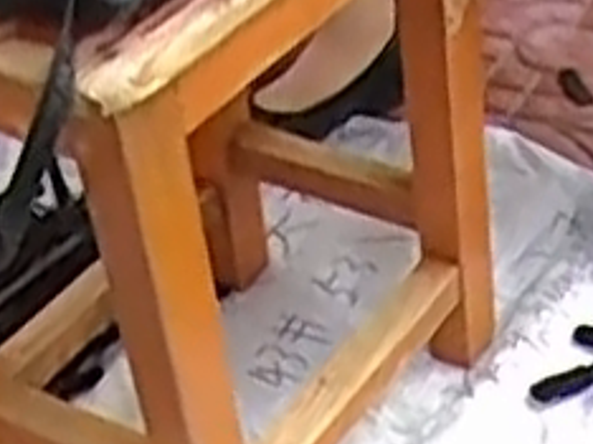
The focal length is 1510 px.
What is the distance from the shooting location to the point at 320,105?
122.2cm

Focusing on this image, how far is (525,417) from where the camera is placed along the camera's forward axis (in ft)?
3.208

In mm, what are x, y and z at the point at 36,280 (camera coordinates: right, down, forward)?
(-185, 42, 1094)

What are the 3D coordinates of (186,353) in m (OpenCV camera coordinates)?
(-0.053, 0.064, 0.739)

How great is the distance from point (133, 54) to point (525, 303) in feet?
1.623

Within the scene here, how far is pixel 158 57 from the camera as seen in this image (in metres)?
0.665

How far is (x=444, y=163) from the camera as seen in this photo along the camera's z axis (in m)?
0.942

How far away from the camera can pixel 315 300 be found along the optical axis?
1.093 m

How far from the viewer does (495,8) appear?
1423 millimetres

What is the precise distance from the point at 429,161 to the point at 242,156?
156 mm

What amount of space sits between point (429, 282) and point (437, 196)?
5.5cm

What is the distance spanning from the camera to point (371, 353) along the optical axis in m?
0.921

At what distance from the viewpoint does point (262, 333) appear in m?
1.075

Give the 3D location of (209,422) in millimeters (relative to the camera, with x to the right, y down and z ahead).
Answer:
(-45, 102, 773)

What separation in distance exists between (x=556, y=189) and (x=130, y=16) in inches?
21.07

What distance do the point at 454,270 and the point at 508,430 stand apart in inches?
4.29

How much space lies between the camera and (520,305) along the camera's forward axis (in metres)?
1.074
